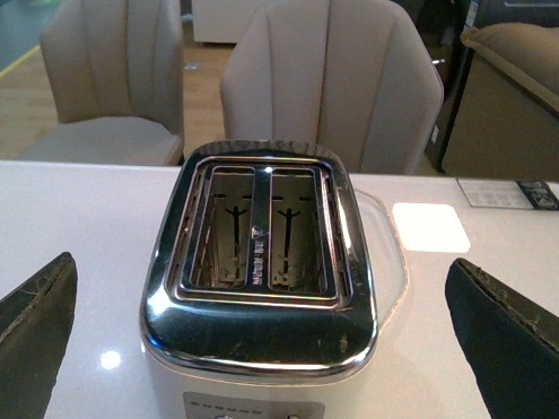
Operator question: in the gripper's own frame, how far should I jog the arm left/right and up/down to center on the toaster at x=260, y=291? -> Go 1.5 centimeters right and 14.0 centimeters down.
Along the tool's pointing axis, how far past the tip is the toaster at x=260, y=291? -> Roughly 13.4 centimeters.
